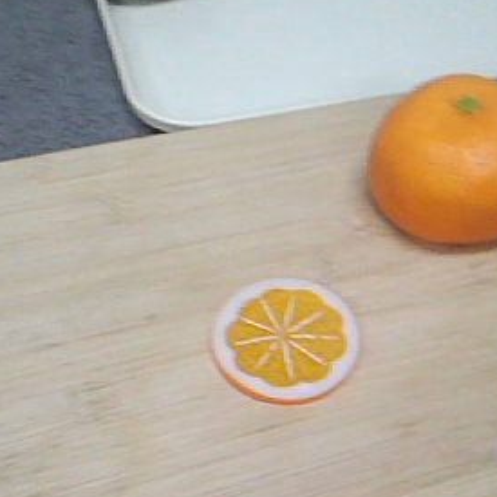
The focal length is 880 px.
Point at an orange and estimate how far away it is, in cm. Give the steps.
Position in the image: (458, 165)
Edge pixels: (458, 75), (458, 243)
Apparent span = 243 − 75 = 168 px
Real span ≈ 7.1 cm
Depth = focal length × real span / apparent span = 880 × 7.1 / 168 = 37.2 cm
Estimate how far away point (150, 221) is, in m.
0.381
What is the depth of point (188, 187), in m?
0.397
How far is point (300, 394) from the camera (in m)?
0.323
